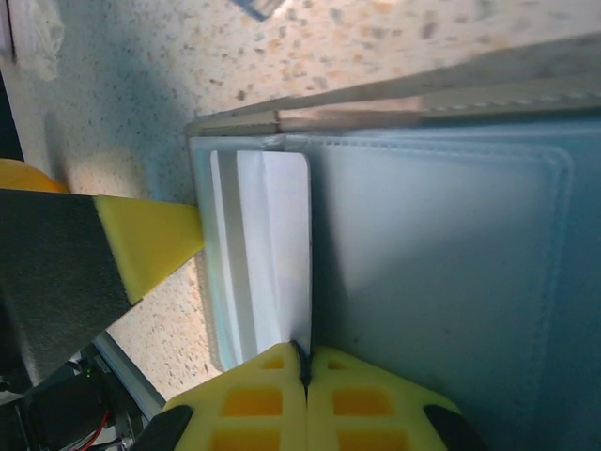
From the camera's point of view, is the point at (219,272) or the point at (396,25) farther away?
point at (219,272)

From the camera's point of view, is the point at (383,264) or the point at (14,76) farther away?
point at (14,76)

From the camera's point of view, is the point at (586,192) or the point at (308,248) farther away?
point at (308,248)

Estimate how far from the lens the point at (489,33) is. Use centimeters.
6.0

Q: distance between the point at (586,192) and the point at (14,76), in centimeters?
55.3

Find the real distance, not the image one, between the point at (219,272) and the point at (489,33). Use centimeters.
10.6

